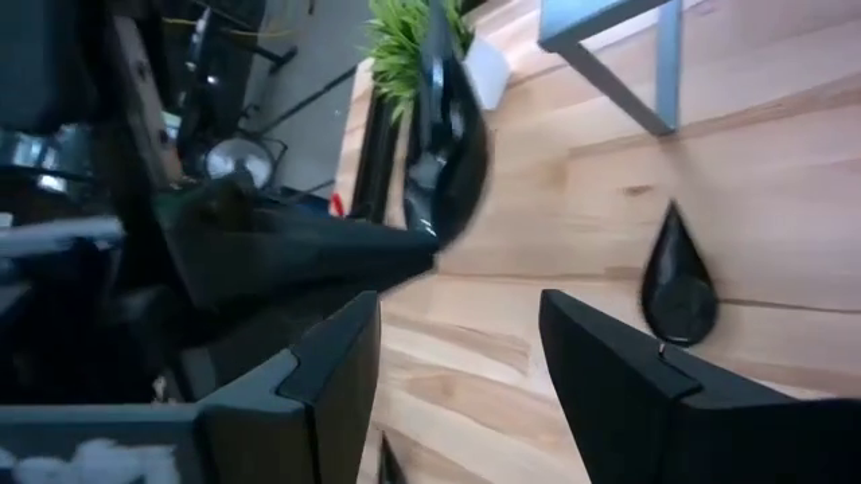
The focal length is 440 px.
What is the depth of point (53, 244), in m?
0.131
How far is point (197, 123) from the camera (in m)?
3.850
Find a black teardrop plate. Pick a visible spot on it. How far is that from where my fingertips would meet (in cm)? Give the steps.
Where the fingertips would meet: pixel (470, 313), depth ≈ 10.9 cm
Black teardrop plate: pixel (677, 291), depth ≈ 29.3 cm
Forward = object depth - fingertip depth = 29.3 - 10.9 = 18.4 cm
Right of the fingertips ≈ 15.7 cm
Down from the fingertips ≈ 1.7 cm
Total distance = √(forward² + right² + down²) = √(18.4² + 15.7² + 1.7²) = 24.2 cm
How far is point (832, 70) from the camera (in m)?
0.264
